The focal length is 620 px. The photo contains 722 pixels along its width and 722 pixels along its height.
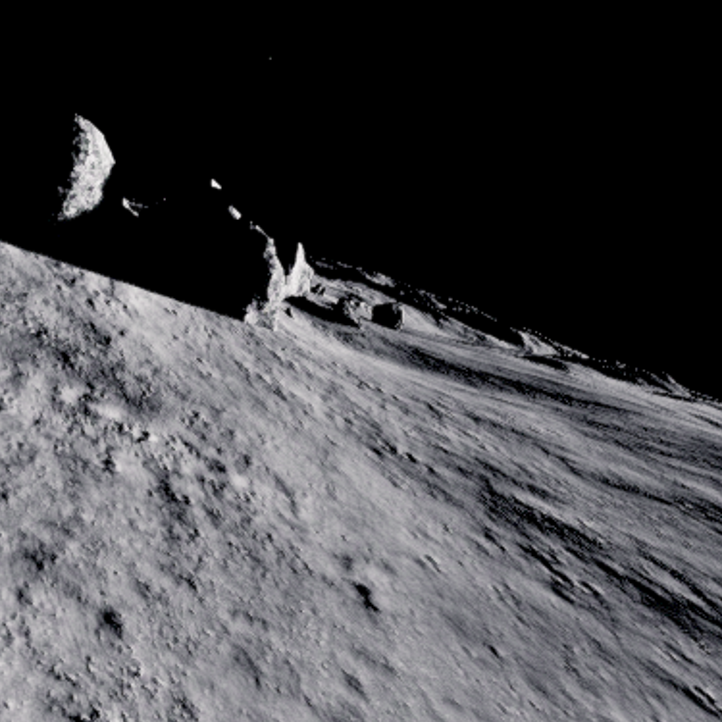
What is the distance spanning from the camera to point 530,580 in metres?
18.1

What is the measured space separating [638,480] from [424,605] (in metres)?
26.4

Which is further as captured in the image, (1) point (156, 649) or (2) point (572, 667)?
(2) point (572, 667)

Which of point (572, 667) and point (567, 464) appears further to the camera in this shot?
point (567, 464)

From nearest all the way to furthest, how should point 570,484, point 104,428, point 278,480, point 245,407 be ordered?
point 104,428 → point 278,480 → point 245,407 → point 570,484

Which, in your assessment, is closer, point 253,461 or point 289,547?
point 289,547

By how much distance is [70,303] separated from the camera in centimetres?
2542

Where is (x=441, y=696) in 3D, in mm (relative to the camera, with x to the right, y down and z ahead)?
(1457, 6209, 11138)

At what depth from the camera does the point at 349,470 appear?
21.4m

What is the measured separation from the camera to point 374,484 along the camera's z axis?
2109 cm

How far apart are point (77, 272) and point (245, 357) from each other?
943 cm

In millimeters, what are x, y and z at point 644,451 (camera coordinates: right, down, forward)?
(20180, 6848, 47434)

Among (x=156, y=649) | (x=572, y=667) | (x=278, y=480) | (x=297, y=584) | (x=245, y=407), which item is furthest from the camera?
(x=245, y=407)

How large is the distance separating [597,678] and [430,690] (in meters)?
5.01

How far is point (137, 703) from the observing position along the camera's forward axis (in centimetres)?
793

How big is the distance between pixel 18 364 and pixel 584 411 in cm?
6072

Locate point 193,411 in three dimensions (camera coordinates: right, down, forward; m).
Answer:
(-5.85, 1.78, 20.67)

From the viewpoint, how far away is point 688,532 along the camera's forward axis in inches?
1148

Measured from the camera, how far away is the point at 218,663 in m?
9.47

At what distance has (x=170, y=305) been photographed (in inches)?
1322

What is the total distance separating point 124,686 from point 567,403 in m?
69.5

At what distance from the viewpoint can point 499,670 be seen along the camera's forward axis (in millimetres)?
12762

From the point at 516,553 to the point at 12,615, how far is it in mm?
15405
